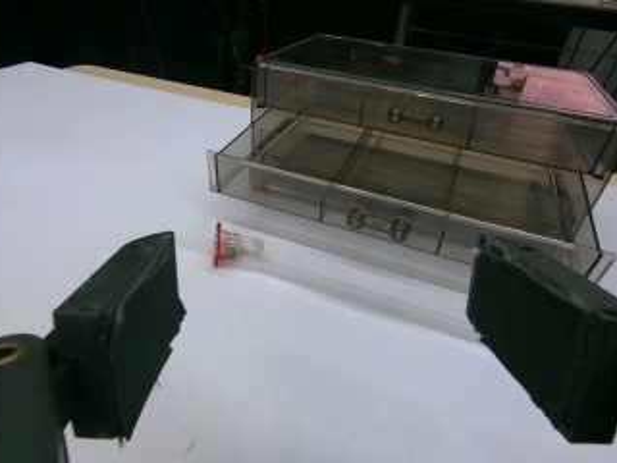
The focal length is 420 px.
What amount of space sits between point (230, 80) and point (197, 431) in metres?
1.716

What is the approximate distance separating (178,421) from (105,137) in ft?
1.048

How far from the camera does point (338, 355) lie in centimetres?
21.9

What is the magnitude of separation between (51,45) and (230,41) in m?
0.621

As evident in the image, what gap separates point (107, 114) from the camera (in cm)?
45.3

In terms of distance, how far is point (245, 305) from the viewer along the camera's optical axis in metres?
0.241

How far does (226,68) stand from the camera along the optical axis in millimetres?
1619

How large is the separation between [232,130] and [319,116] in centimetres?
17.8

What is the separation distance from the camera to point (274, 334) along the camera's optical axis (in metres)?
0.226

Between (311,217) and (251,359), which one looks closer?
(251,359)

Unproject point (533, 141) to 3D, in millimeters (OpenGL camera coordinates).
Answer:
(132, 53, -252)

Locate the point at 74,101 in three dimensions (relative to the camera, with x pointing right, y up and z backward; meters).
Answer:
(-0.276, 0.153, -0.476)

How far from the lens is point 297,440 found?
180 mm

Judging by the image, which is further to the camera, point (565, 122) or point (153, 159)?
point (153, 159)

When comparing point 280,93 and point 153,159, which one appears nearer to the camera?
point 280,93

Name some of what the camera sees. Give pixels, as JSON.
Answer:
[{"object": "smoky clear drawer box", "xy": [446, 153]}]

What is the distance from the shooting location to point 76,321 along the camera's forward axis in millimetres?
61

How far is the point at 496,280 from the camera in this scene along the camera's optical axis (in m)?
0.089
